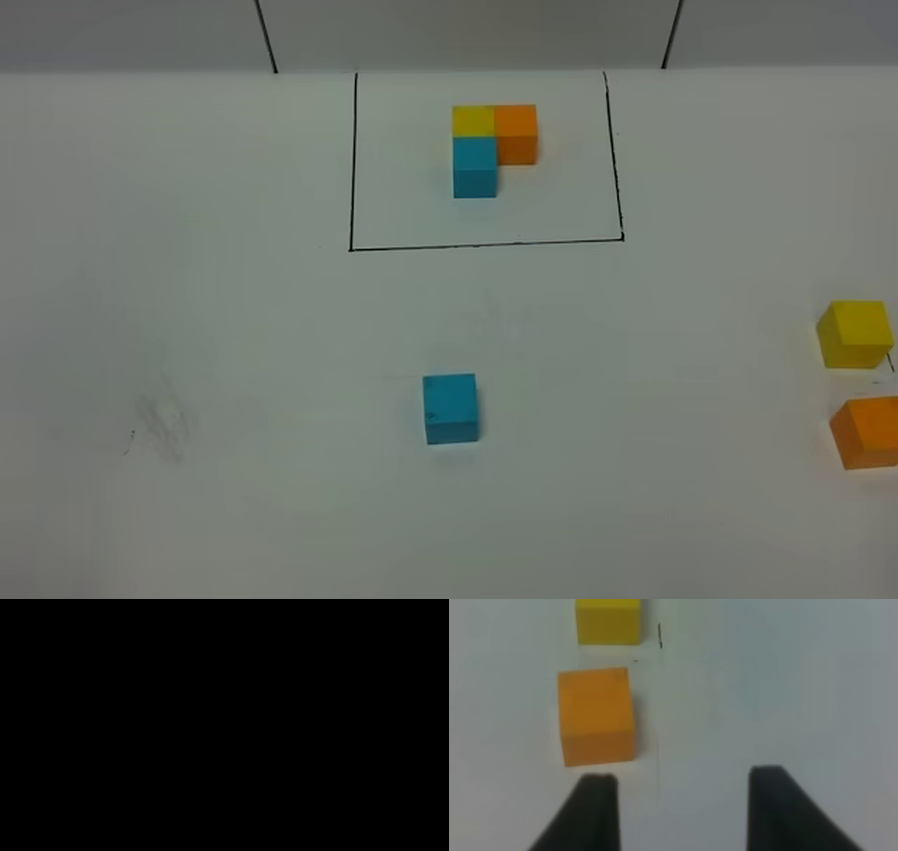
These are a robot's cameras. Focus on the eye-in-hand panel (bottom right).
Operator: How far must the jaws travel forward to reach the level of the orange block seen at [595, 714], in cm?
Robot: Roughly 21.6 cm
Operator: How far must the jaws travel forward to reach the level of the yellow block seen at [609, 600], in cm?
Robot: Roughly 27.6 cm
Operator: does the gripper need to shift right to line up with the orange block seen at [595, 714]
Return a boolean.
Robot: False
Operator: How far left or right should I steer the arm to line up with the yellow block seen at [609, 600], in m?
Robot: 0.021 m left
